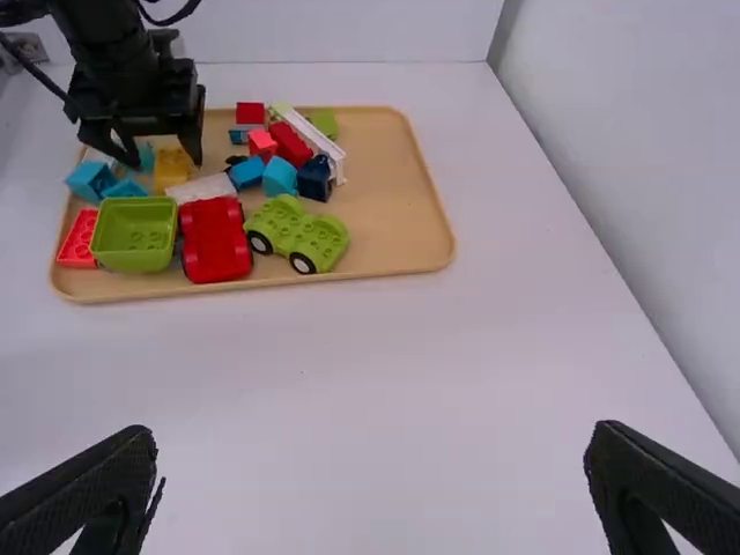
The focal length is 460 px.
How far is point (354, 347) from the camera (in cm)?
40.0
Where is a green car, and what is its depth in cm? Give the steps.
Pixel: (312, 242)
Opposite edges: (253, 213), (340, 255)
Apparent size = sqrt((340 - 253)^2 + (255 - 213)^2) = 97 px
Actual size: about 9.6 cm
Depth = focal length * actual size / apparent size = 460 * 9.6 / 97 = 45.5 cm
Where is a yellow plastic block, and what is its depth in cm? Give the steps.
Pixel: (174, 164)
Opposite edges: (154, 171), (192, 171)
Apparent size = 192 - 154 = 38 px
Actual size: about 3.8 cm
Depth = focal length * actual size / apparent size = 460 * 3.8 / 38 = 46.0 cm
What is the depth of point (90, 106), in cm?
37.6
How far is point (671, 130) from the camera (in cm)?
44.2
